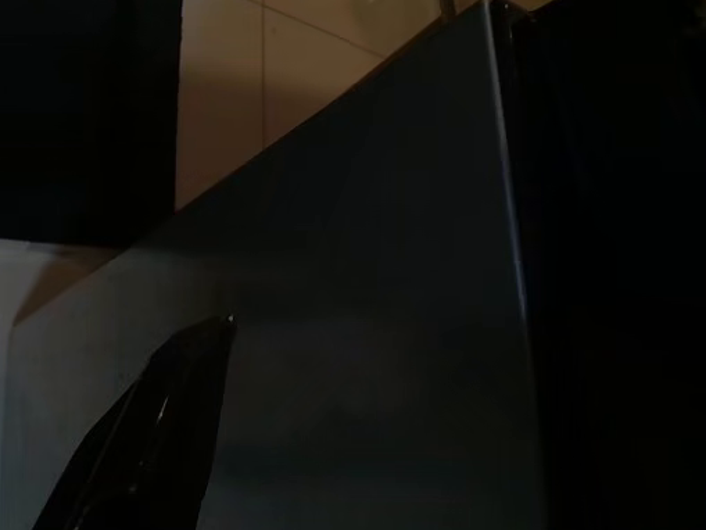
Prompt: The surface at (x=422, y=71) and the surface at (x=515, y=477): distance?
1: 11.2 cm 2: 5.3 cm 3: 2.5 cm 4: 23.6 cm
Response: 1

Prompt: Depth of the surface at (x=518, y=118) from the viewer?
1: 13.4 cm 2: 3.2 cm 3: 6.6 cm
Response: 1

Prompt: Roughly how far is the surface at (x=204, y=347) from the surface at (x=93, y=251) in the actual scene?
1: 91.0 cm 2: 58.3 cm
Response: 1

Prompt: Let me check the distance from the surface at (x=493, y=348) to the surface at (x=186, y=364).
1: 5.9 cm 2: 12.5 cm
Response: 1

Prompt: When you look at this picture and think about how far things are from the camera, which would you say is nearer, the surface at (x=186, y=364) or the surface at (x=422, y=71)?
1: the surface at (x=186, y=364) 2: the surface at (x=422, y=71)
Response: 1

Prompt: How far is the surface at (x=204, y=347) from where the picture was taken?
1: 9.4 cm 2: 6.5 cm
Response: 1

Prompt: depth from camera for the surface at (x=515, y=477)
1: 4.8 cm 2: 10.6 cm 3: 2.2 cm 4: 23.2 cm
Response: 2

